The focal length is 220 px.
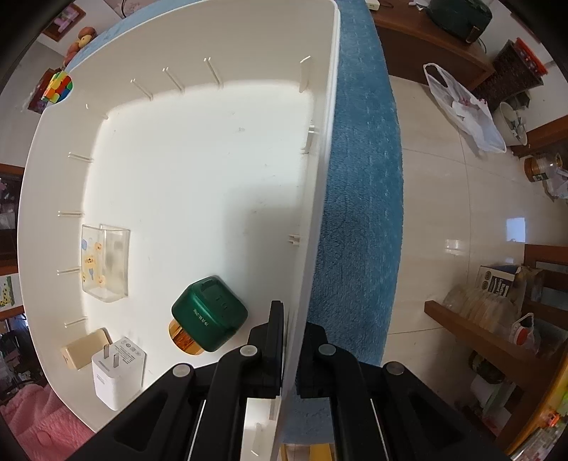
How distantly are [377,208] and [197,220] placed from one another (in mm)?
121

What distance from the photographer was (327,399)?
5.49 inches

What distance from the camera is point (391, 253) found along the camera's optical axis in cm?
13.2

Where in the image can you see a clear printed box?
[105, 262]

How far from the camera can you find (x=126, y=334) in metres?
0.153

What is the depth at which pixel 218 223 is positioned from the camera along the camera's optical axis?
139 millimetres

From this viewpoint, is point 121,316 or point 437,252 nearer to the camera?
point 121,316

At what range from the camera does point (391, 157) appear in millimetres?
128

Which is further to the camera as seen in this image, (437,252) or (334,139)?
(437,252)

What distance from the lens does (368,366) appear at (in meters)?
0.074

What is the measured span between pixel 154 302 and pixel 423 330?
987 mm

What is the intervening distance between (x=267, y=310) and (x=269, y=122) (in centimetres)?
12.8

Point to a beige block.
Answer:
(83, 349)

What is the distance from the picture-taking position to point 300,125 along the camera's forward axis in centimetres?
13.1

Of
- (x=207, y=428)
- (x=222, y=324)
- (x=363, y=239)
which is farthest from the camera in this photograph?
(x=363, y=239)

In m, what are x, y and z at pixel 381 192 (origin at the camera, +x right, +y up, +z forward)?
(0.061, 0.038, 0.129)

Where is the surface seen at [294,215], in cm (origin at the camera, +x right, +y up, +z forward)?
(0.5, 2.2, 13.5)

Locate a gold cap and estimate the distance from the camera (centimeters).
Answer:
(186, 338), 11.2 centimeters

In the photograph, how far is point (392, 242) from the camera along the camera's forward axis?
13.2 centimetres

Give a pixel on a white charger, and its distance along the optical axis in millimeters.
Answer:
[117,371], 118 millimeters

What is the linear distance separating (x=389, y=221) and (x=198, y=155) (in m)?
0.139
